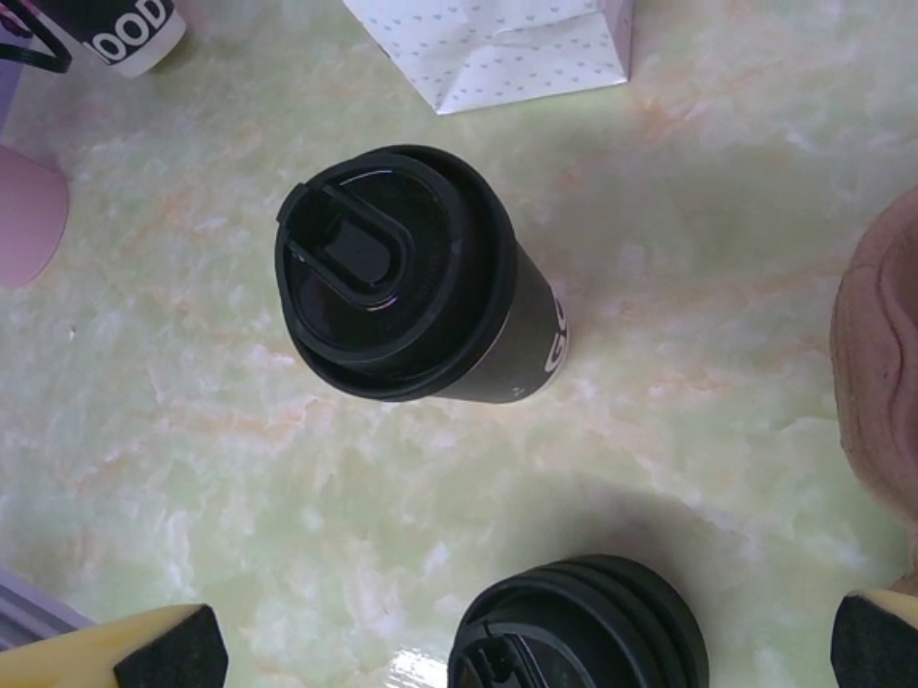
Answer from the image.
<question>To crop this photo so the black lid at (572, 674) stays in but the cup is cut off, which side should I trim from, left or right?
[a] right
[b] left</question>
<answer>[b] left</answer>
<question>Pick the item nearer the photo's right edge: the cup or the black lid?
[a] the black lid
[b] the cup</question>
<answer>[a] the black lid</answer>
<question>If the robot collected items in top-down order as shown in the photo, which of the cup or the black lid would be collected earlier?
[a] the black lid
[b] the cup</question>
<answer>[b] the cup</answer>
